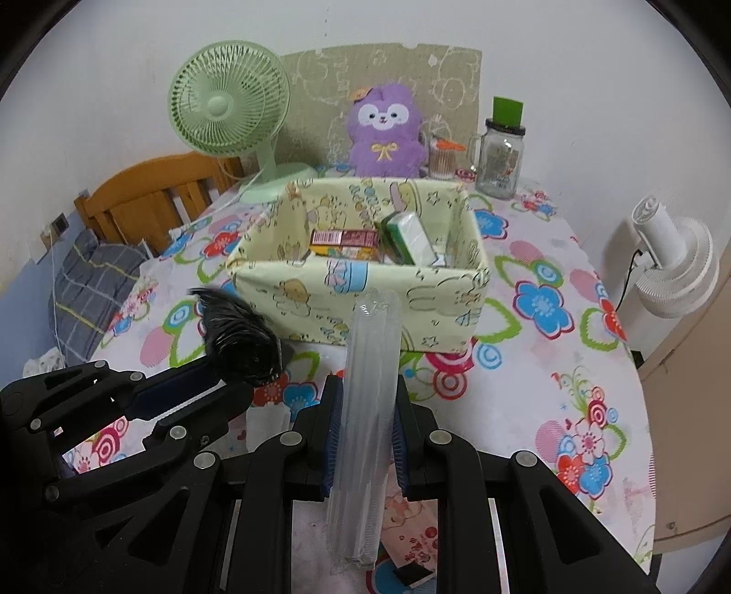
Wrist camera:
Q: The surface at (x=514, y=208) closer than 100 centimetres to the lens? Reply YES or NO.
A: YES
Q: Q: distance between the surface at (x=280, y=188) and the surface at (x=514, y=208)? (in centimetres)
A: Approximately 42.7 centimetres.
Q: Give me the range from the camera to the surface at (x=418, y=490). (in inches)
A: Around 2.5 inches.
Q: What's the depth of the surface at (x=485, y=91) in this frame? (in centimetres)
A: 38.7 centimetres from the camera.
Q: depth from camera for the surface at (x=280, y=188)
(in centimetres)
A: It's about 48.2 centimetres away.
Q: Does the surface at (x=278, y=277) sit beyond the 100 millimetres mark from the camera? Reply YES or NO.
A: YES
